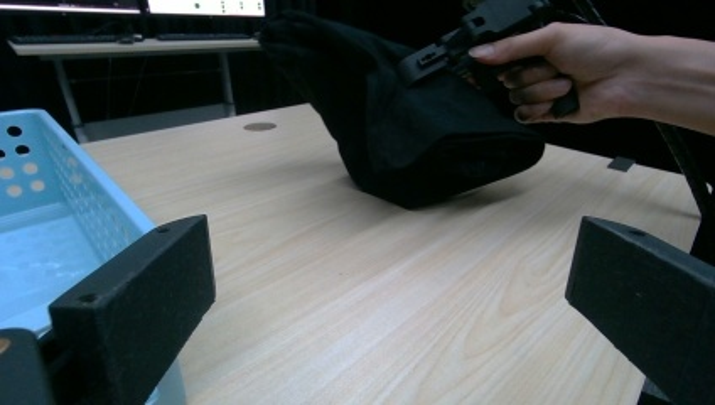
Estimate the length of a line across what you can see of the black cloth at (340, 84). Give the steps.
Physical size ≈ 24.2 cm
Endpoints: (262, 30), (485, 185)
Apparent size = √((485 − 262)² + (185 − 30)²) = 272 px
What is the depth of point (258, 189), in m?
0.369
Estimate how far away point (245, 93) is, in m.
2.275
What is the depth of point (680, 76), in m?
0.259
